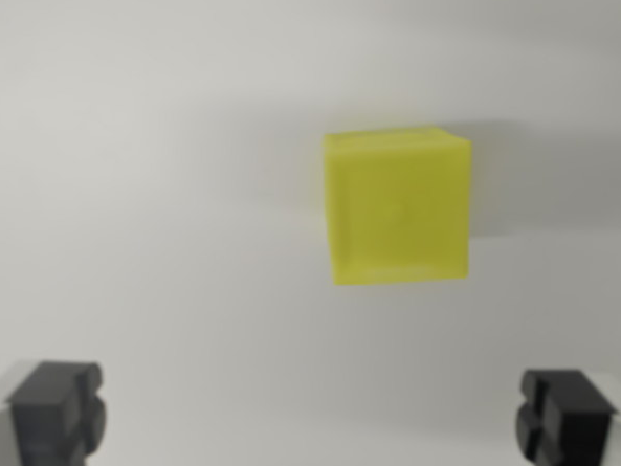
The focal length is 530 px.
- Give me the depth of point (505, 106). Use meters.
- about 0.243m
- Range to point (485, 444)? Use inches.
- about 11.6in
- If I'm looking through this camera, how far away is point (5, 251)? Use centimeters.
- about 26.6cm
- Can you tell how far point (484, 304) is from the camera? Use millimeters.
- about 271mm
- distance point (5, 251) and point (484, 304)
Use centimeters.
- about 24.1cm
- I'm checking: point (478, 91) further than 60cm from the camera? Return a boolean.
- false
